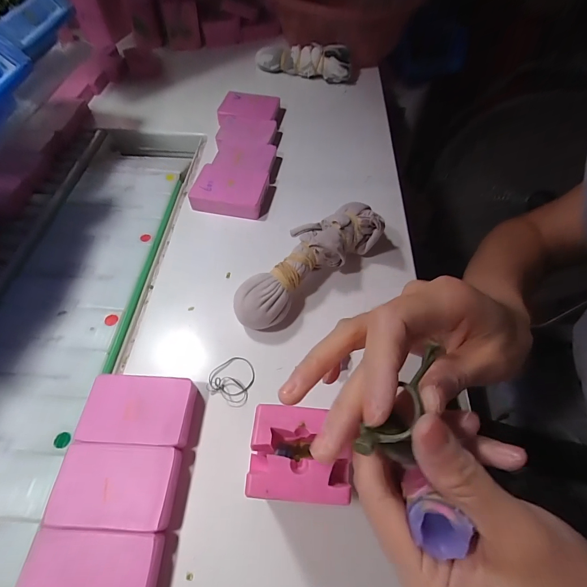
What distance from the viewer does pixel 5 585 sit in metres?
0.18

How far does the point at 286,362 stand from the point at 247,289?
69mm

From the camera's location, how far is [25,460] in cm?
22.3

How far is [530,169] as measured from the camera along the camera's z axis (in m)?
0.77

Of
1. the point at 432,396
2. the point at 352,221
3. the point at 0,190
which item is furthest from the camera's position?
the point at 0,190

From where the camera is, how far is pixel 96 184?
14.82 inches

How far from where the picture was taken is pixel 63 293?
0.30 meters

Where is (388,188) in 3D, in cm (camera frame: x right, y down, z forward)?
(11.3, -12.5, 38.6)

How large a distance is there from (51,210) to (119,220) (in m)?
0.08

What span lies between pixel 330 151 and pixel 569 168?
2.209 feet

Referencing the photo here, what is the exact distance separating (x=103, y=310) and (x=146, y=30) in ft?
1.81

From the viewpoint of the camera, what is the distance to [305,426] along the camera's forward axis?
0.580 feet

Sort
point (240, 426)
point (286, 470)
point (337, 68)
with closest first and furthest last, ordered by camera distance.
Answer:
point (286, 470)
point (240, 426)
point (337, 68)

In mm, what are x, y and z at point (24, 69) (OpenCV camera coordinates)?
(-211, -176, 256)

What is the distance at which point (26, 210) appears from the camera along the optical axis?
0.36 m

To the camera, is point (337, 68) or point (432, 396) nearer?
point (432, 396)

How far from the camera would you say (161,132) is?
45.4 cm

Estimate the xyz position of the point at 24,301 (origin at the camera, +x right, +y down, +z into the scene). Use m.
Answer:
(-0.240, 0.007, 0.292)

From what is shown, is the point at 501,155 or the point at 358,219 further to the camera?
the point at 501,155

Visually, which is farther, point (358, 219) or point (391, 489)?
point (358, 219)

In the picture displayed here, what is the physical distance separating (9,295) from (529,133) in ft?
3.12

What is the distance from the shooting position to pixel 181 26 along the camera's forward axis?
55.7cm

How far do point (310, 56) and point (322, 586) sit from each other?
59.9 centimetres
